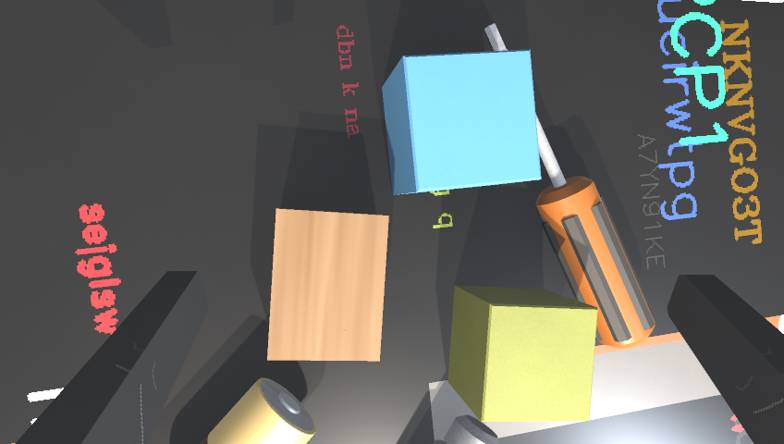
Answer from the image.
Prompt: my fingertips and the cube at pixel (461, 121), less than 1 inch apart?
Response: No

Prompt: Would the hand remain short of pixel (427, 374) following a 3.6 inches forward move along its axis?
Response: No

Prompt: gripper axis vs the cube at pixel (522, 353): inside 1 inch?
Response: No

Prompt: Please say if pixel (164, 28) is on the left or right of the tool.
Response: Left

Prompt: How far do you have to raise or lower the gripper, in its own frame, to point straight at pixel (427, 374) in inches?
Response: 3.0 inches down

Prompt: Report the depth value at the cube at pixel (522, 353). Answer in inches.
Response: About 6.0 inches

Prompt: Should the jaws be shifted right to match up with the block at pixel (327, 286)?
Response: No

